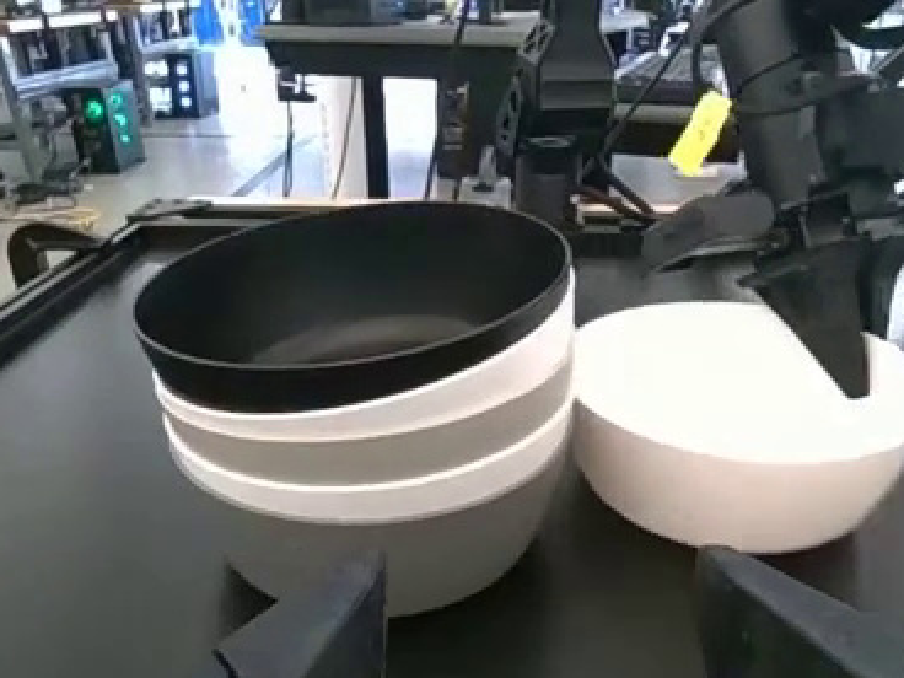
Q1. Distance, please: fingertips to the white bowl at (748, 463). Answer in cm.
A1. 20.2 cm

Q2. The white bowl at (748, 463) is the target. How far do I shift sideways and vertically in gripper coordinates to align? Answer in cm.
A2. Right by 8.9 cm, down by 4.8 cm

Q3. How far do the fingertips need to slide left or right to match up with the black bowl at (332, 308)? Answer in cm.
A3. Left by 8.0 cm

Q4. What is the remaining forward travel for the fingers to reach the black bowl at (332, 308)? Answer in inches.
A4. 11.6 in

